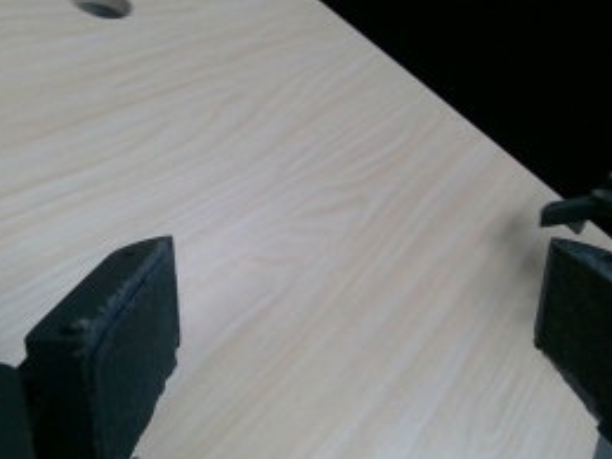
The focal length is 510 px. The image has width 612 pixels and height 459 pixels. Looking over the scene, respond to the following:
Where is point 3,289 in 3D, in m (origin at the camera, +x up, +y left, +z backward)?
(-0.031, 0.154, -0.263)

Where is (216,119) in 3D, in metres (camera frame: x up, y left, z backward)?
(0.086, 0.070, -0.406)

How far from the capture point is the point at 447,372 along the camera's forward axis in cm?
33.7

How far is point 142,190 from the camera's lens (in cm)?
33.5

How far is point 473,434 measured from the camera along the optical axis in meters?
0.31

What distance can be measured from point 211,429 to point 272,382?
44 mm

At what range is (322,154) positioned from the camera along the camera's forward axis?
42.9cm

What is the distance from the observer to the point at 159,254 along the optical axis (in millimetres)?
90

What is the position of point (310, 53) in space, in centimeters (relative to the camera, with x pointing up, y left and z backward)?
(17.9, -0.5, -52.3)

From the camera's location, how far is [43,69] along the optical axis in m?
0.37

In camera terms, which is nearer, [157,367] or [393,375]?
[157,367]

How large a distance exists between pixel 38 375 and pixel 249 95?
1.304ft

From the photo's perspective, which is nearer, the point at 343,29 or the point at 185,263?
the point at 185,263

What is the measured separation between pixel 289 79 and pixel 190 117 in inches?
4.84

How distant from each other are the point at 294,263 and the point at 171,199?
9.1cm

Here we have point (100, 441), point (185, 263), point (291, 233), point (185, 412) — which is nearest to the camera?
point (100, 441)

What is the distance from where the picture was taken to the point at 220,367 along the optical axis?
11.03 inches

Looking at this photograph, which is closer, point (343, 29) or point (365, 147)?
point (365, 147)

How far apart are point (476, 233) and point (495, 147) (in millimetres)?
150

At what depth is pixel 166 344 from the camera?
0.09 m

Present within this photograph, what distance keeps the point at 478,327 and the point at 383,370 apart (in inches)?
3.79

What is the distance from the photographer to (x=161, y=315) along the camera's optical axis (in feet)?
0.29

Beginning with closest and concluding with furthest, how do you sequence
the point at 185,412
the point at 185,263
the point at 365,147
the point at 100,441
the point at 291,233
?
the point at 100,441
the point at 185,412
the point at 185,263
the point at 291,233
the point at 365,147
